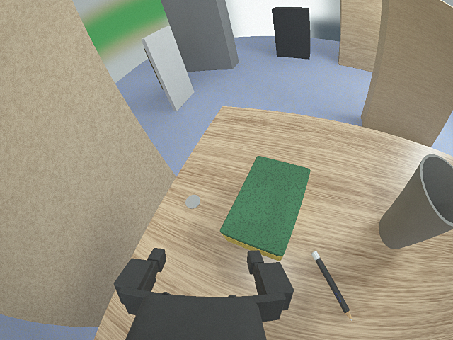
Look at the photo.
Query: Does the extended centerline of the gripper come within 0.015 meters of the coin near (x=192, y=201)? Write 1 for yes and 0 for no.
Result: 0
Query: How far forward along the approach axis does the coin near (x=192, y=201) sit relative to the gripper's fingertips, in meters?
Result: 0.117 meters
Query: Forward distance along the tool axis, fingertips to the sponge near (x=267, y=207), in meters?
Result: 0.051 meters
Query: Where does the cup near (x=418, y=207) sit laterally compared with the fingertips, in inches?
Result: 7.0 inches right
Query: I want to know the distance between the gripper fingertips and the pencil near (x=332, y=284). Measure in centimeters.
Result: 13.8 centimeters
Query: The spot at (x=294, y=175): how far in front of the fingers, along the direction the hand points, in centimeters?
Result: 6.9 centimeters
